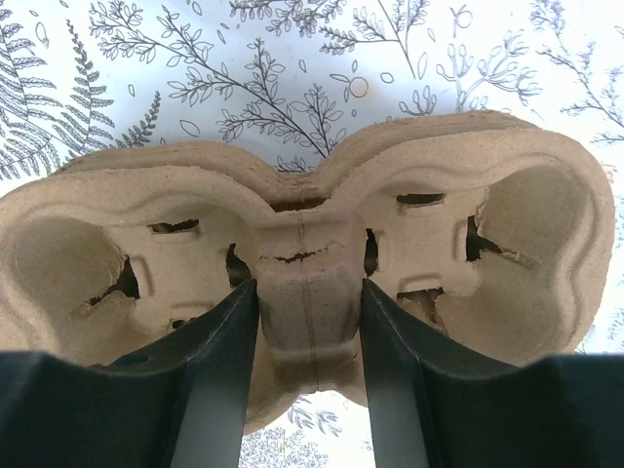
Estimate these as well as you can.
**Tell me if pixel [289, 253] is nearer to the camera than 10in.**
Yes

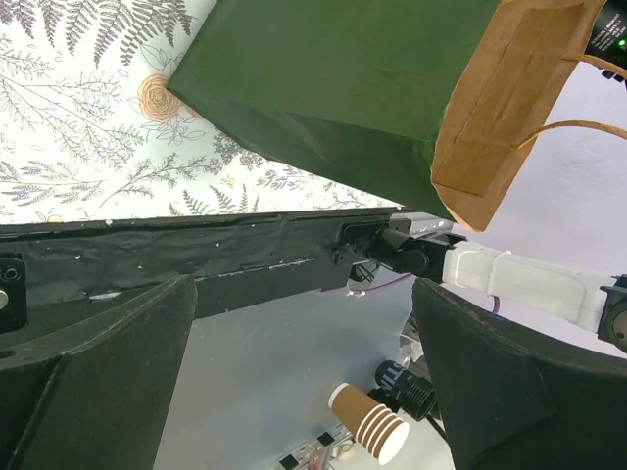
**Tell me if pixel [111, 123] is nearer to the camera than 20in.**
Yes

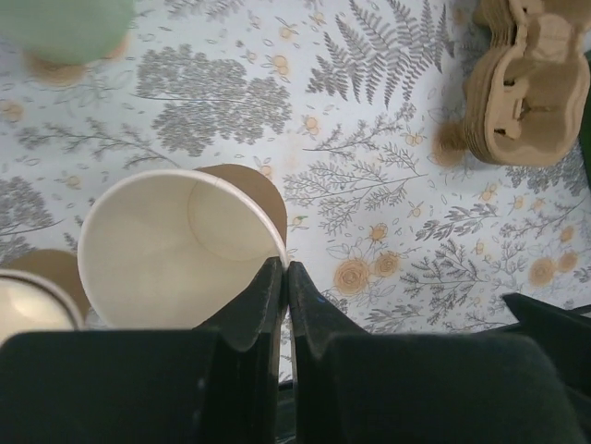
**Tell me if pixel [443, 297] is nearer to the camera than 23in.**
Yes

